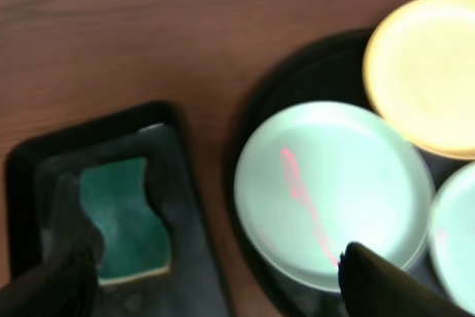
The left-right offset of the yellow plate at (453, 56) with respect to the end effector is 261 mm to the right.
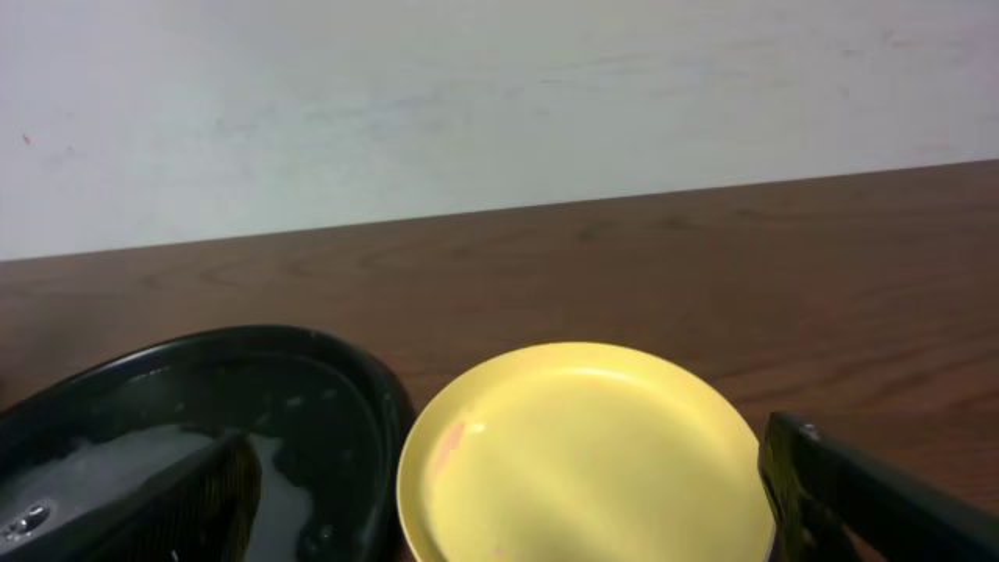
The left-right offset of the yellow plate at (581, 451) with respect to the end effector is 49 mm to the right.
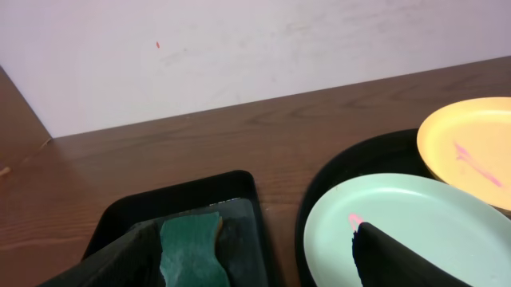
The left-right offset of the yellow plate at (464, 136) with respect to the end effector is 270 mm to the right.
